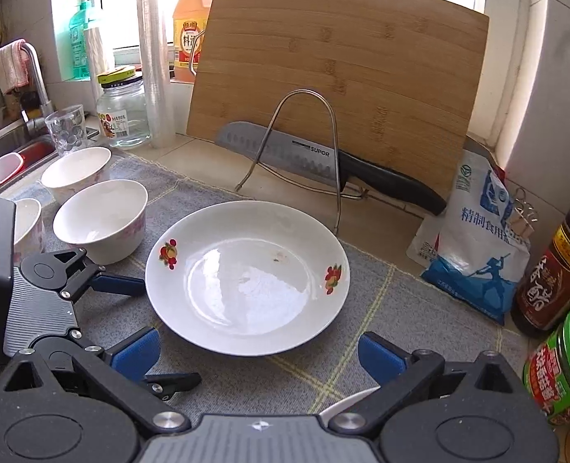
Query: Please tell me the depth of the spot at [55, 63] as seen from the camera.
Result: Around 65.2 centimetres.
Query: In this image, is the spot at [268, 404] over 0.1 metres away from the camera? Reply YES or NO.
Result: YES.
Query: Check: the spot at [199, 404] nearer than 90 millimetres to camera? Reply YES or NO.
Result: NO.
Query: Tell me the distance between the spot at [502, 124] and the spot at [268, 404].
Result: Around 46.2 centimetres.
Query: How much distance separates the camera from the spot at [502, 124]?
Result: Around 34.6 centimetres.
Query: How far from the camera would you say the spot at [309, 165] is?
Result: Around 35.5 centimetres.
